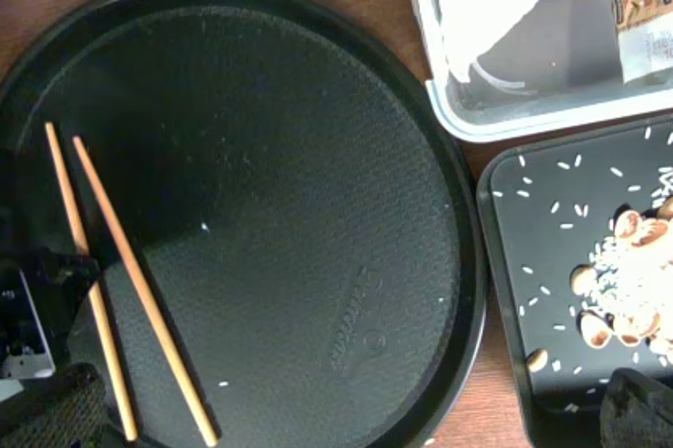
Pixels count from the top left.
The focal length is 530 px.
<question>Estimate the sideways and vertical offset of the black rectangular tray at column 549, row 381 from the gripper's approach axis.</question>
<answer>12.4 centimeters to the right / 16.8 centimeters down</answer>
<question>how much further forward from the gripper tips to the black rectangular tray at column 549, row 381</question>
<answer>~18.0 centimeters</answer>
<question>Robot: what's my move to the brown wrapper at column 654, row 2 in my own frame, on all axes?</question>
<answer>12.6 centimeters to the right / 5.7 centimeters up / 16.1 centimeters forward</answer>
